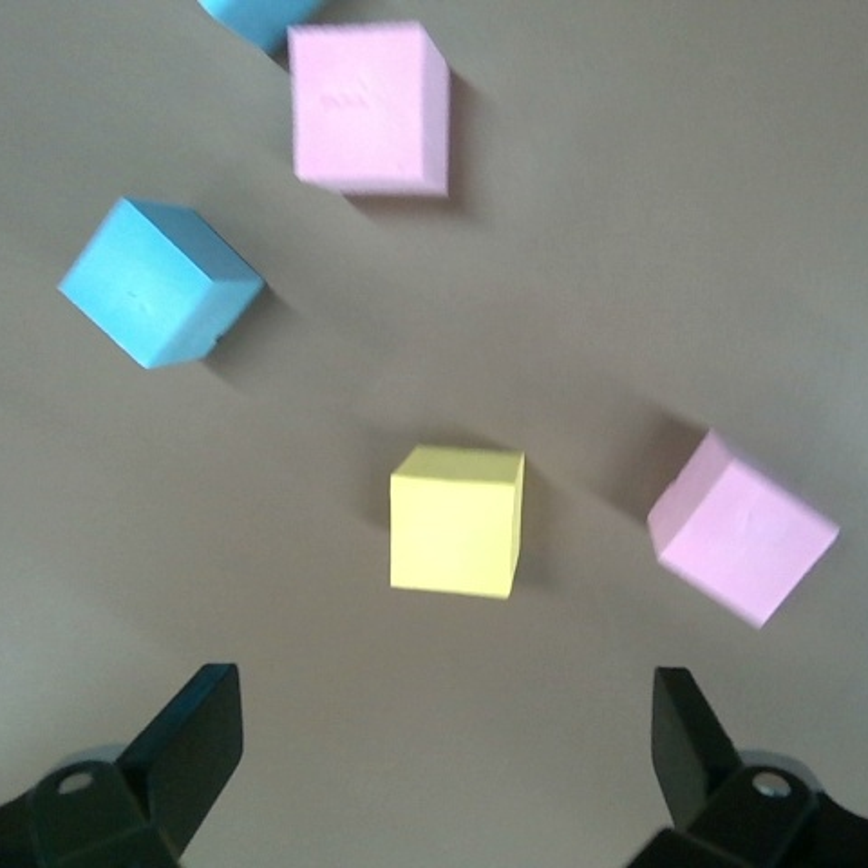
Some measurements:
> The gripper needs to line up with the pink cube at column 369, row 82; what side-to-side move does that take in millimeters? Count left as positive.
44
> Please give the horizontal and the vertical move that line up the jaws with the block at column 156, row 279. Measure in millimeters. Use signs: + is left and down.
(154, -126)
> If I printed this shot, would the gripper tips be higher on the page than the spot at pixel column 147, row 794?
yes
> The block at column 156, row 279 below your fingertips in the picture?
no
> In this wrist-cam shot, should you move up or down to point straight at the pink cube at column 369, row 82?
up
